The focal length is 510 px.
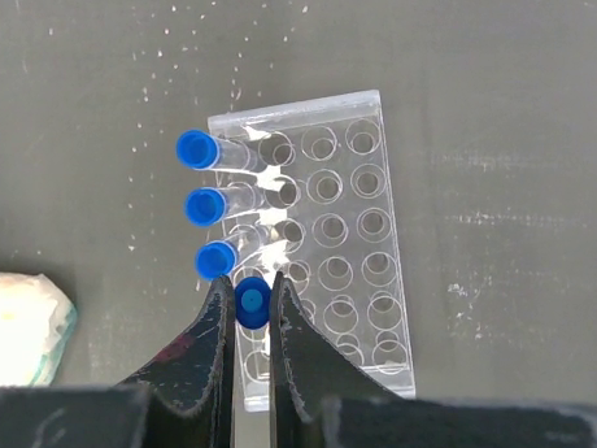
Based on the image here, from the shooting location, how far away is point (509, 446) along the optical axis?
0.033 metres

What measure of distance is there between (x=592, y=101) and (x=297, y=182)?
5.50 inches

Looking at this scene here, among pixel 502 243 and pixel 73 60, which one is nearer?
pixel 502 243

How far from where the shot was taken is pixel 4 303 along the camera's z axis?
0.247 m

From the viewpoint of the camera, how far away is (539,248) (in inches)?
9.55

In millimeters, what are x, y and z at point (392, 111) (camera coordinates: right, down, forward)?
(45, -54, 247)

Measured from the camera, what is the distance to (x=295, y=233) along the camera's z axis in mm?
256

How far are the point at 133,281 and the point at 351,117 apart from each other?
14.2 centimetres

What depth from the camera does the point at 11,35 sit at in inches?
10.58

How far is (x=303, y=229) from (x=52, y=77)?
159 millimetres

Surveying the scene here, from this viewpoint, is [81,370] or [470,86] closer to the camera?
[470,86]

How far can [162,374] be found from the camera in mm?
79

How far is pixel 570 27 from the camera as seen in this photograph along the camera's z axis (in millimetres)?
235

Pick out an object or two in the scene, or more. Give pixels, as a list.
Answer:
- clear tube rack (343,244)

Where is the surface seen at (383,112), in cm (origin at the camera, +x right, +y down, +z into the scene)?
(4.1, -5.4, 24.7)

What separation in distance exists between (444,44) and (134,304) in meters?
0.204

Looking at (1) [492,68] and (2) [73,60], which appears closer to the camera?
(1) [492,68]

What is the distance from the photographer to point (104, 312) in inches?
10.66
